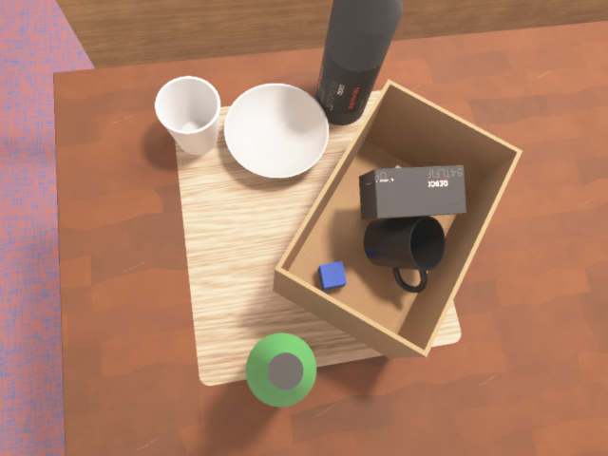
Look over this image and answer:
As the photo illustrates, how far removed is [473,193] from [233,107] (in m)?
0.40

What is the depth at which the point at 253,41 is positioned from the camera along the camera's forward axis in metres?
1.08

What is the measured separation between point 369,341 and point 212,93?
423mm

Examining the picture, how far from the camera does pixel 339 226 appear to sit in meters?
0.75

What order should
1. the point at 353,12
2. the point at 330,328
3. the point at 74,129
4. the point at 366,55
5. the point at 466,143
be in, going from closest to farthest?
the point at 353,12
the point at 366,55
the point at 466,143
the point at 330,328
the point at 74,129

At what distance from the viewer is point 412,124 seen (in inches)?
26.99

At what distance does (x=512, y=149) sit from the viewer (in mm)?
620

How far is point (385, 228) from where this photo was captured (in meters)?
0.66

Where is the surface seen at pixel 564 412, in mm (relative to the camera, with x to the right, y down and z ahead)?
(386, 273, 699)

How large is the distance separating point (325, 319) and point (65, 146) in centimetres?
49.2

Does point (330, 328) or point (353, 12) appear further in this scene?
point (330, 328)

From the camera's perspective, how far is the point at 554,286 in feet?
2.46

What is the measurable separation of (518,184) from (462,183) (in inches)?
9.79

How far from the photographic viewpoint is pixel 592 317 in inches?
29.21

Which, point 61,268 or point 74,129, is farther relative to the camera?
point 74,129

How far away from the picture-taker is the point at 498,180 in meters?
0.63

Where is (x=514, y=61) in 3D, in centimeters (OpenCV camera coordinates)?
(38.5, -30.5, 86.4)
